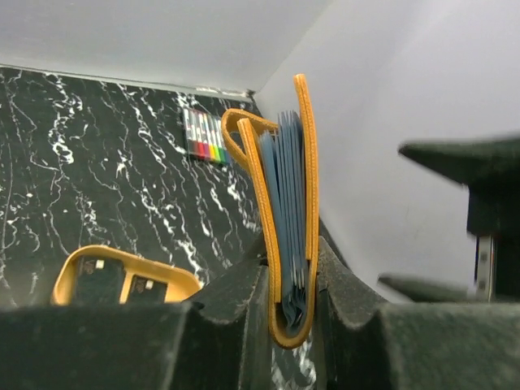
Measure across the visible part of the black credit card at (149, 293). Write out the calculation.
Actual size: about 5.0 cm
Edge pixels: (130, 288), (164, 297)
Size in pixels = sqrt((164 - 130)^2 + (297 - 288)^2) = 35 px
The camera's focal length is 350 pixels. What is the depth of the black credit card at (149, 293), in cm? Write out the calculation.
Depth = focal length * actual size / size in pixels = 350 * 5.0 / 35 = 50.0 cm
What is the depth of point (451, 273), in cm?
75.3
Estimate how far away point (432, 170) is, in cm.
25.2
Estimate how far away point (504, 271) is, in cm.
24.0
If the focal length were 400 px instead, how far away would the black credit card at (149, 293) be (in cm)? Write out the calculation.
Depth = focal length * actual size / size in pixels = 400 * 5.0 / 35 = 57.1 cm
